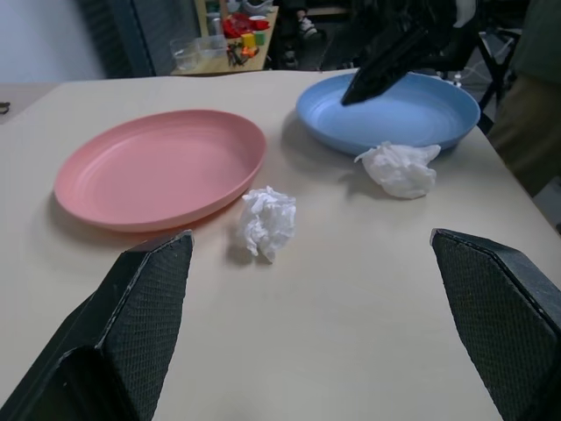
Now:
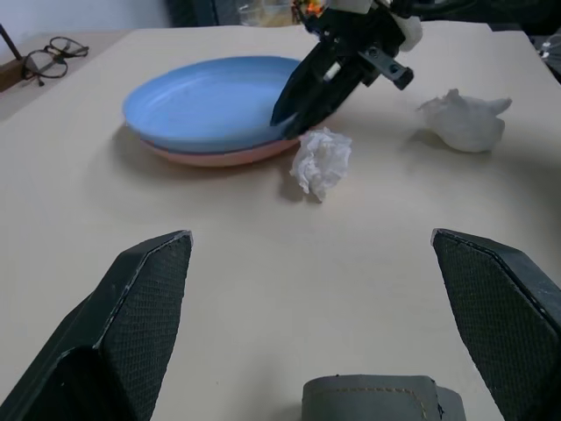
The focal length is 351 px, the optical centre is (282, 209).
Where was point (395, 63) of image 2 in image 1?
moved
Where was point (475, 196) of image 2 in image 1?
[418, 244]
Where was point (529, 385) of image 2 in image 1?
on the gripper
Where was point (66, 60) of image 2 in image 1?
out of view
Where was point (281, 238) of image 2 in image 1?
[234, 308]
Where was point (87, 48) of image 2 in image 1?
[7, 104]
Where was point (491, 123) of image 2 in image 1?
[424, 170]
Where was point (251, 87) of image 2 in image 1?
[191, 142]
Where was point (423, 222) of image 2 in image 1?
[373, 276]
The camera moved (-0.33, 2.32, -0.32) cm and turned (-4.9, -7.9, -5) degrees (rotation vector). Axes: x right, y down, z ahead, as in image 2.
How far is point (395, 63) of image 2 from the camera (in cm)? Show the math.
Same point in image 1: it moved, so can't triangulate
Depth: about 22.4 cm
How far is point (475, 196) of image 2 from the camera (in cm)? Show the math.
Same point in image 1: (418, 244)
Lens distortion: small
Corrected for the turn = (418, 244) rotated by (4.9, 7.9, 5) degrees = (473, 230)
Parallax in y = 230 - 196 = 34 px
Pixels from centre = 230 - 209 = 21 px
Depth = (focal length * move down - pixels from centre * move ahead) / parallax = (351 * 2.32 - 21 * (-0.32)) / 34 = (814.32 - (-6.72)) / 34 = 821.04 / 34 = 24.1 cm
